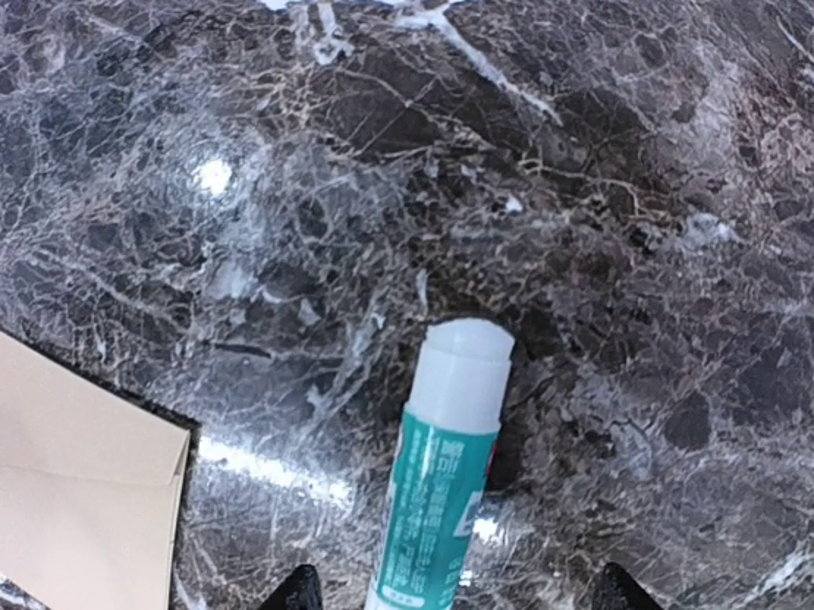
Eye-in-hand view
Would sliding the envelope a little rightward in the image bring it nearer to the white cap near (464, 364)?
yes
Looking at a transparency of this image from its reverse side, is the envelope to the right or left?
right
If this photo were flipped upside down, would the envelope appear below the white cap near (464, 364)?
no
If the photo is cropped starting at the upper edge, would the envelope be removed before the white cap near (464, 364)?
no
